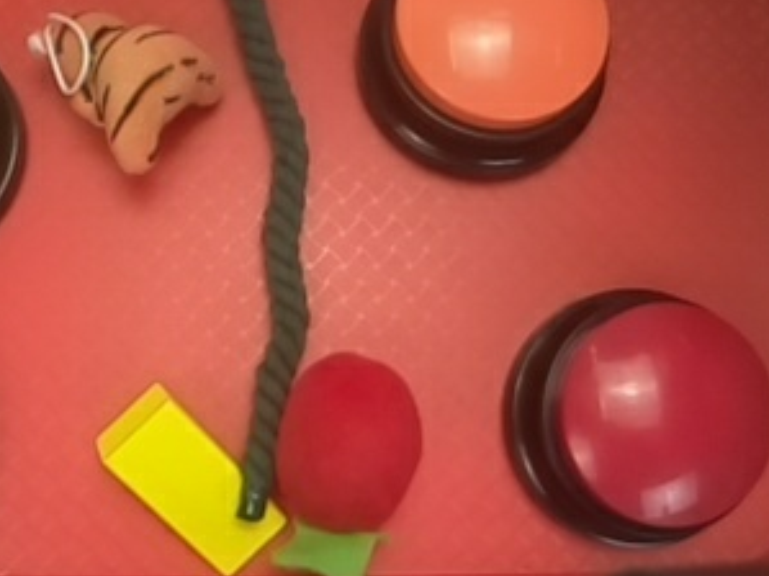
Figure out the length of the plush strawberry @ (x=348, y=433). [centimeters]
I'd say 6.9 cm.

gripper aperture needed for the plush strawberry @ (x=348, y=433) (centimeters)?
Maybe 4.0 cm.

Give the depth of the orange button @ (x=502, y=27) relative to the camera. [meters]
Roughly 0.269 m from the viewpoint.

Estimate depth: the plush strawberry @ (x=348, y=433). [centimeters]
Roughly 25.2 cm from the viewpoint.

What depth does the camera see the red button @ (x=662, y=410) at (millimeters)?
Around 255 mm.

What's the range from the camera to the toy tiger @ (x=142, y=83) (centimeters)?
About 26.4 cm.

